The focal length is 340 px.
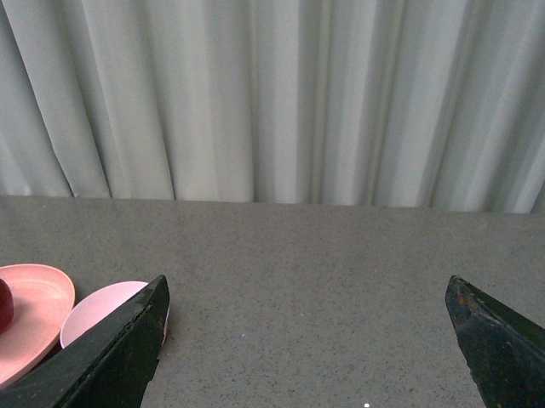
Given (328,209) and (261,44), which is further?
(328,209)

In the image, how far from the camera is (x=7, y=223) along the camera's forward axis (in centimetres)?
66.2

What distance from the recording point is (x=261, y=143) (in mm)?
681

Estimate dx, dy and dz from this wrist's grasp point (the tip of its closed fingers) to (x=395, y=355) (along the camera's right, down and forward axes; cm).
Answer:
(13.9, 15.4, 30.2)

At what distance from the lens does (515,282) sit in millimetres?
511

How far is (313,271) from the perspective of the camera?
53.2 centimetres

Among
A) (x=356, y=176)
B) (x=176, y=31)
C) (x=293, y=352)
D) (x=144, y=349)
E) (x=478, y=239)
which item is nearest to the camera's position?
(x=144, y=349)

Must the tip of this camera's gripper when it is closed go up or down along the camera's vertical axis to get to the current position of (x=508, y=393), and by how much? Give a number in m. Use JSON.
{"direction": "down", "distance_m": 0.020}

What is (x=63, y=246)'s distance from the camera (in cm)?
59.7

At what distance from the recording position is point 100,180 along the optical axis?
0.727m

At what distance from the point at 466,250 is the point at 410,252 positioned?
0.100 metres

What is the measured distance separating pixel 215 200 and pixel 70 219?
290mm

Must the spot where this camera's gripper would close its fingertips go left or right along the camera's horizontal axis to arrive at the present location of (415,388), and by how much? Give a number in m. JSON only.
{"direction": "right", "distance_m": 0.148}

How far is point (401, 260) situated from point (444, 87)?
1.016 ft

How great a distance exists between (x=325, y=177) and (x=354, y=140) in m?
0.109

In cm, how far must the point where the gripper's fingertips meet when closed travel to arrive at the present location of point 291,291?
40.8

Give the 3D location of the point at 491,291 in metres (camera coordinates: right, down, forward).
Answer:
(0.321, 0.124, 0.493)

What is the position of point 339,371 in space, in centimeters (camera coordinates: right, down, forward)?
(7.6, 18.7, 38.6)

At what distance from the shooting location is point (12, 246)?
599 millimetres

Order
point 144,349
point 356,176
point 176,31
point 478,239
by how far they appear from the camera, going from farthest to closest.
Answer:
point 356,176, point 478,239, point 176,31, point 144,349

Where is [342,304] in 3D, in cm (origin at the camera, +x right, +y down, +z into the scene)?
(9.7, 13.5, 47.2)

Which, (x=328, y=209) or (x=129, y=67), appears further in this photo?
(x=328, y=209)

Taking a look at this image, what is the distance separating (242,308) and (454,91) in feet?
1.752

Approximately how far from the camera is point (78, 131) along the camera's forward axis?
65.4cm

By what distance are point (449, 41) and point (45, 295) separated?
2.423 ft

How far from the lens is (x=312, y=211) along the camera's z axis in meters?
0.689

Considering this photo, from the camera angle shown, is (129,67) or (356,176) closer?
(129,67)
